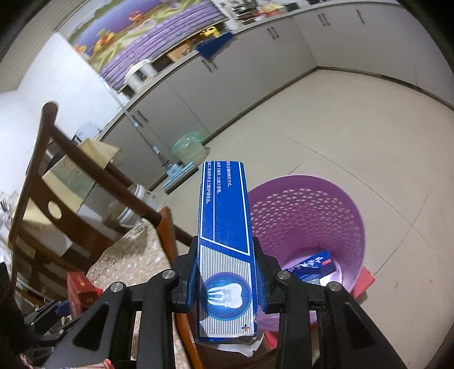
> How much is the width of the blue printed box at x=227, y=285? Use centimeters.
3.2
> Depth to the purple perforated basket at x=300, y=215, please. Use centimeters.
30.2
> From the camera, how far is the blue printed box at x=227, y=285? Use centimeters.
8.5
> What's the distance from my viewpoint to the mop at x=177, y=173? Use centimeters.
132.0
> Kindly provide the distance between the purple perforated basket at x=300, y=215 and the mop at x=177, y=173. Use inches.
45.4
